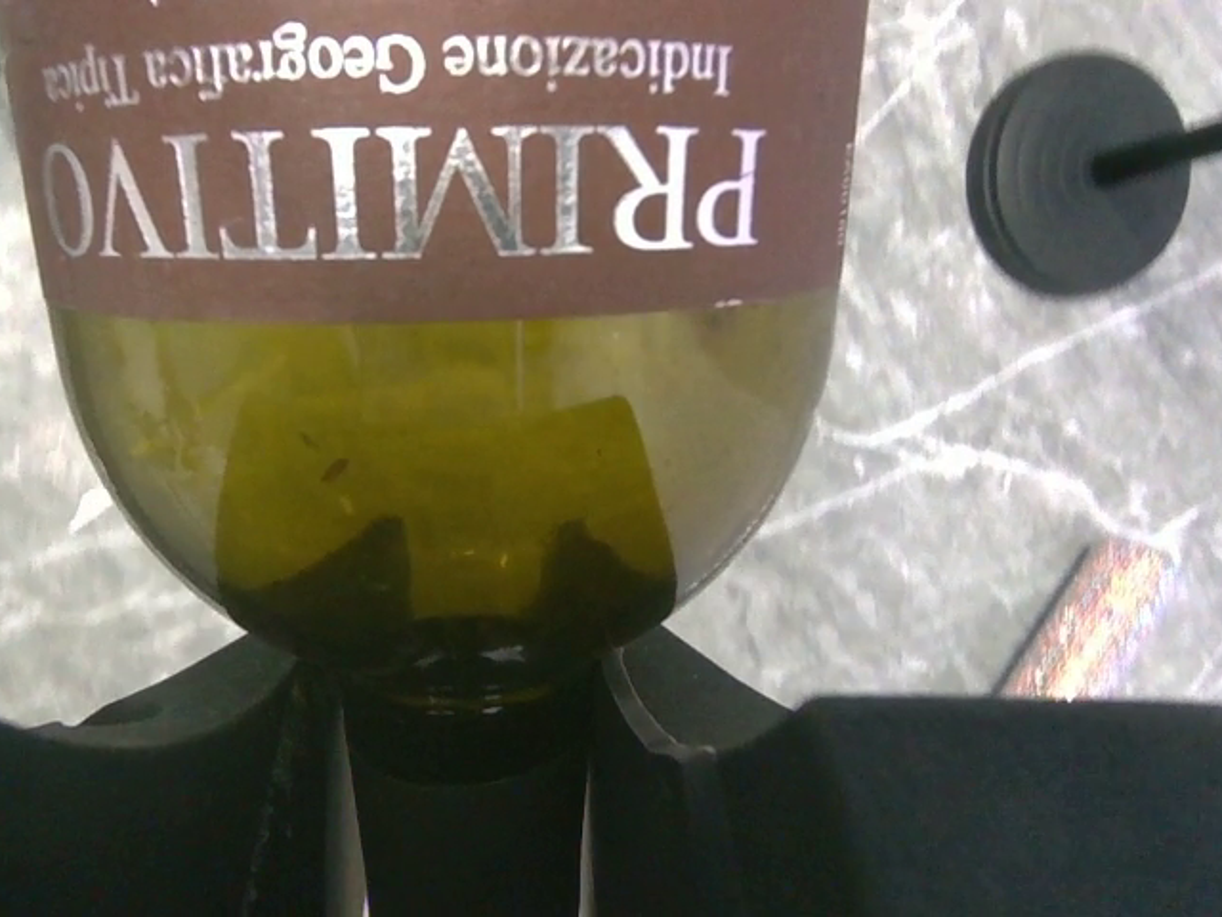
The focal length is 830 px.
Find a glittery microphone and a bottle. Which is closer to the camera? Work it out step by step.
Glittery microphone: pixel (1075, 658), depth ~ 39.2 cm
Bottle: pixel (442, 230), depth ~ 5.9 cm
Compare the depths: 5.9 < 39.2
Closer: bottle
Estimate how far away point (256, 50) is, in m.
0.056
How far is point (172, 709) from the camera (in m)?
0.073
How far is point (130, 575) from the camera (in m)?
0.332
